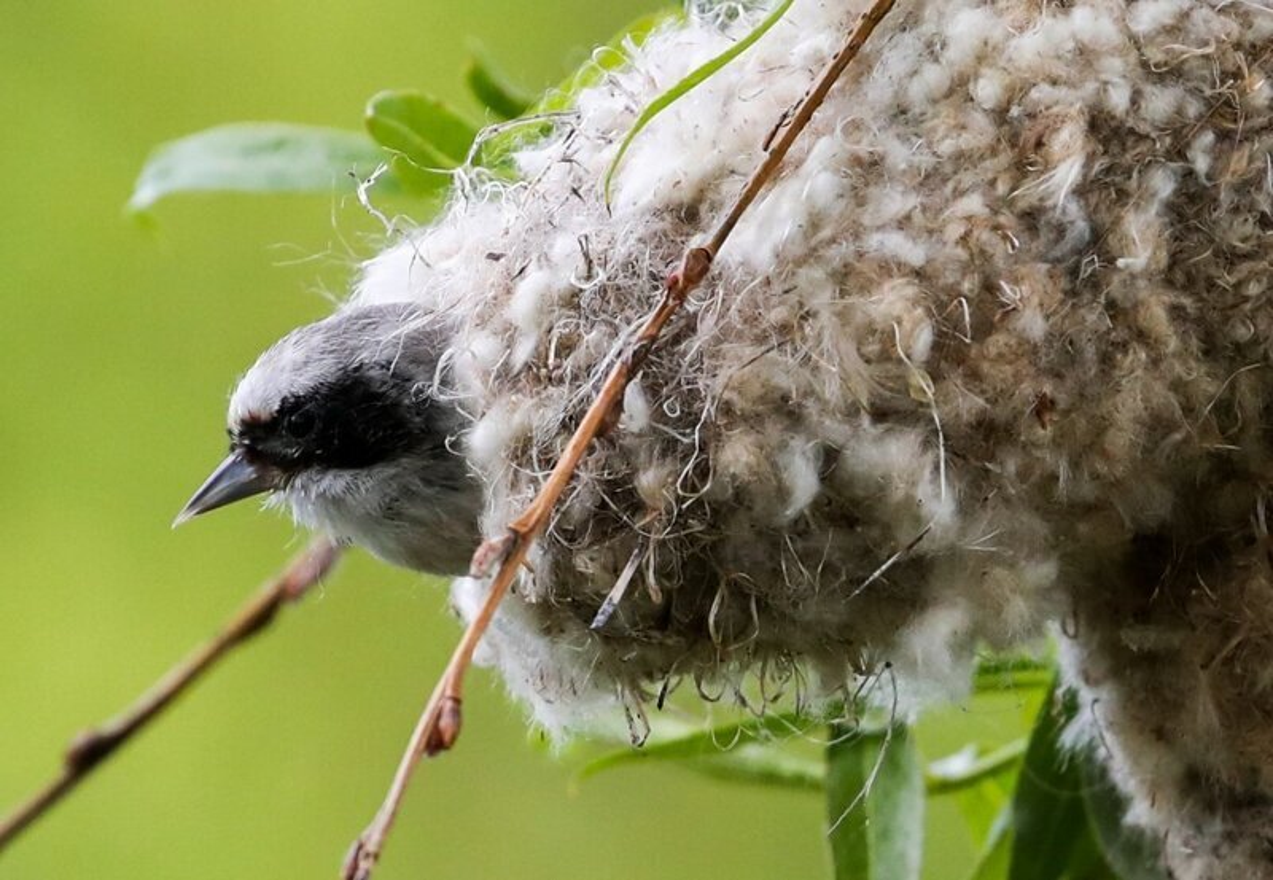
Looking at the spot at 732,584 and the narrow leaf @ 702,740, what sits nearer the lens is the spot at 732,584.
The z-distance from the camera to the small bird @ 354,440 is 26.5 cm.
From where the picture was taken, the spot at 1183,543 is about 24.2 cm away.
